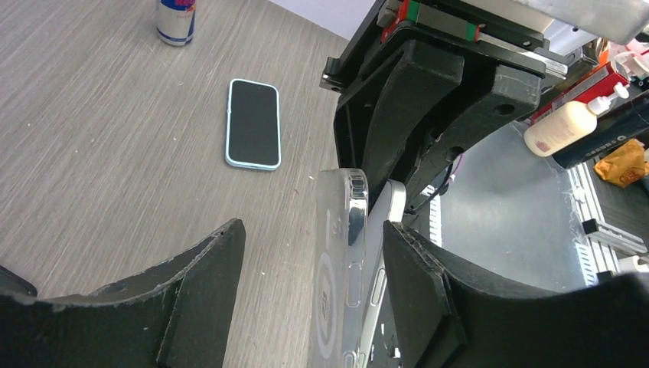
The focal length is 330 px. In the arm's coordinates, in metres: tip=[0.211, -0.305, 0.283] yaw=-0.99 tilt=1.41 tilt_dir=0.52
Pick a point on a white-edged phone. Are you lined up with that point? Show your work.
White-edged phone: at (388, 207)
Where the gripper would land if lowered straight down: (234, 315)
Offset right in the picture ≈ 0.033 m
Offset up in the picture ≈ 0.011 m
Picture right, in the arm's axes = (cos(yaw), sin(yaw)) = (cos(-0.99), sin(-0.99)) = (0.549, -0.836)
Picture up, in the arm's axes = (-sin(yaw), cos(yaw)) = (0.836, 0.549)
Move = offset right × picture right + offset up × picture up = 0.033 × (0.549, -0.836) + 0.011 × (0.836, 0.549) = (0.027, -0.022) m
Goal = tip + move = (0.211, -0.305) + (0.027, -0.022) = (0.238, -0.327) m
Length of the move = √(0.027² + (-0.022)²) = 0.035 m
Lined up (within 0.02 m)? 0.035 ≥ 0.02, so no
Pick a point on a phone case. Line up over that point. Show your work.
Phone case: at (249, 165)
Where the gripper would land if lowered straight down: (234, 315)
Offset right in the picture ≈ -0.006 m (measured in the arm's xy plane; from this camera angle, the point appears right of the landing spot)
Offset up in the picture ≈ 0.191 m
Picture right, in the arm's axes = (cos(yaw), sin(yaw)) = (cos(-0.99), sin(-0.99)) = (0.549, -0.836)
Picture up, in the arm's axes = (-sin(yaw), cos(yaw)) = (0.836, 0.549)
Move = offset right × picture right + offset up × picture up = -0.006 × (0.549, -0.836) + 0.191 × (0.836, 0.549) = (0.156, 0.110) m
Goal = tip + move = (0.211, -0.305) + (0.156, 0.110) = (0.367, -0.195) m
Length of the move = √(0.156² + 0.110²) = 0.191 m
Lined up before moving (within 0.02 m)? 0.191 ≥ 0.02, so no
